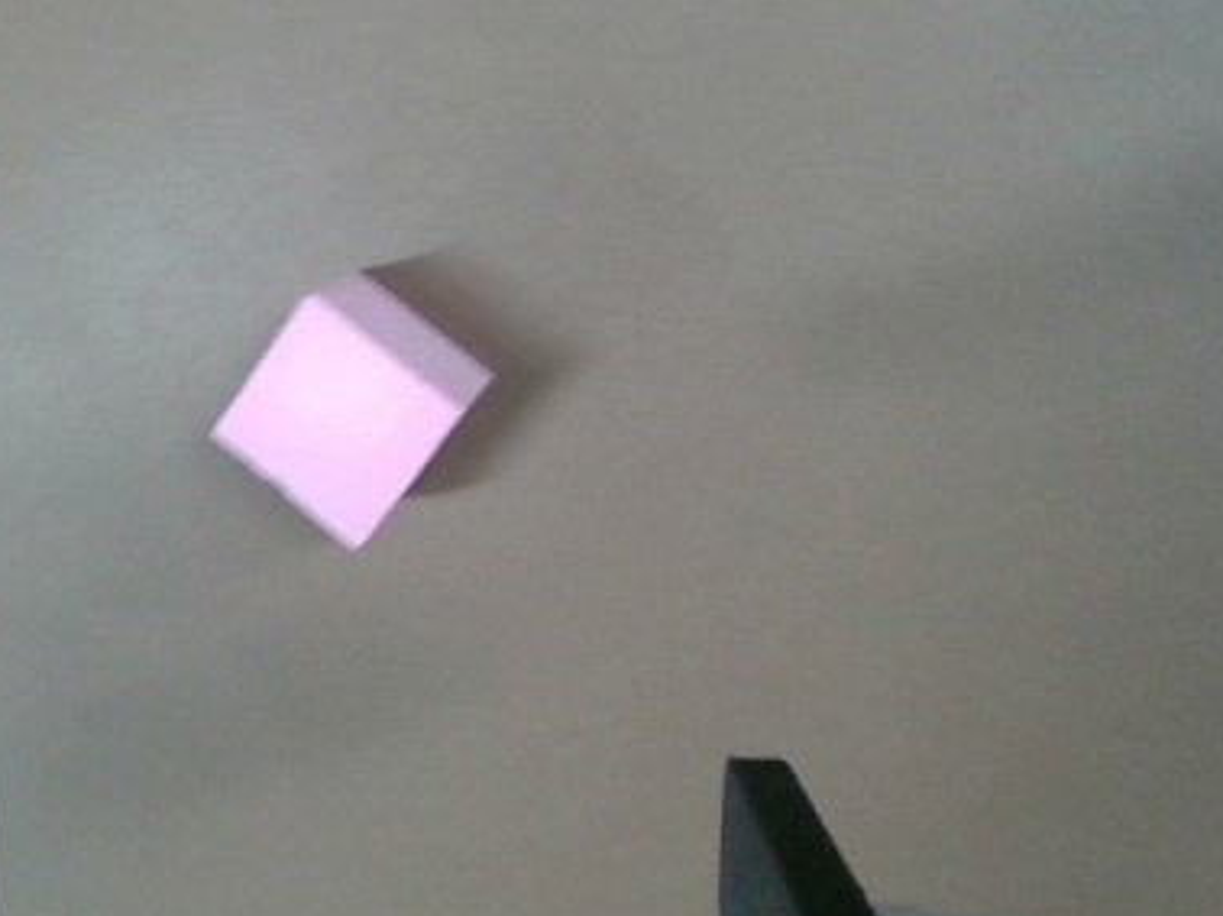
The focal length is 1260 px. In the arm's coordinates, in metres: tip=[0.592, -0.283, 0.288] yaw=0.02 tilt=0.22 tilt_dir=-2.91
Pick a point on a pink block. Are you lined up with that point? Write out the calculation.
Pink block: pixel (363, 390)
Where the gripper would land: (583, 411)
Offset right in the image ≈ -0.064 m
Offset up in the image ≈ 0.016 m
Image right, in the arm's axes = (cos(yaw), sin(yaw)) = (cos(0.02), sin(0.02)) = (1.000, 0.020)
Image up, in the arm's axes = (-sin(yaw), cos(yaw)) = (-0.020, 1.000)
Move = offset right × image right + offset up × image up = -0.064 × (1.000, 0.020) + 0.016 × (-0.020, 1.000) = (-0.064, 0.015) m
Goal = tip + move = (0.592, -0.283) + (-0.064, 0.015) = (0.528, -0.268) m
Distance to move = √((-0.064)² + 0.015²) = 0.066 m
Lined up (within 0.02 m)? 0.066 ≥ 0.02, so no
